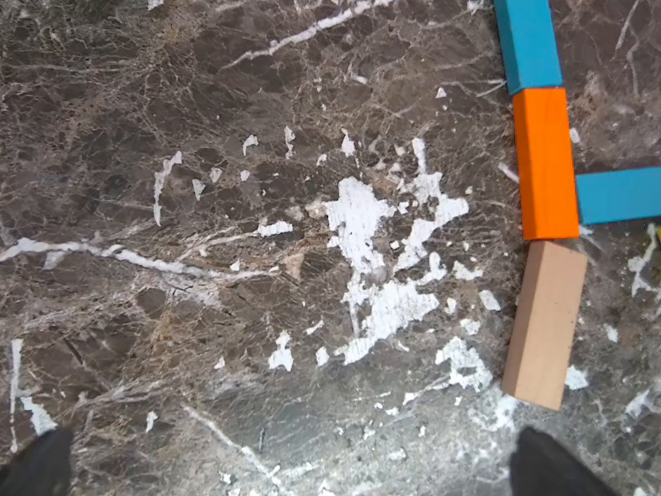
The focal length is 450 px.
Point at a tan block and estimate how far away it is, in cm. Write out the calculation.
Pixel: (550, 293)
Opposite edges: (516, 318), (574, 329)
Size in the image = sqrt((574 - 516)**2 + (329 - 318)**2) = 59 px
True size ~ 3.5 cm
Depth = focal length * true size / size in the image = 450 * 3.5 / 59 = 26.7 cm
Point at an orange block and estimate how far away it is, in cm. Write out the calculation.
Pixel: (546, 165)
Opposite edges: (539, 88), (552, 239)
Size in the image = sqrt((552 - 539)**2 + (239 - 88)**2) = 152 px
True size ~ 8.9 cm
Depth = focal length * true size / size in the image = 450 * 8.9 / 152 = 26.3 cm
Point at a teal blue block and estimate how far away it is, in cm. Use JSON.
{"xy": [644, 193], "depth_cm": 28.7}
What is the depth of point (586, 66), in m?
0.308
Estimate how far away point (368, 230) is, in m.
0.278
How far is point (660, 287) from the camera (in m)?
0.296
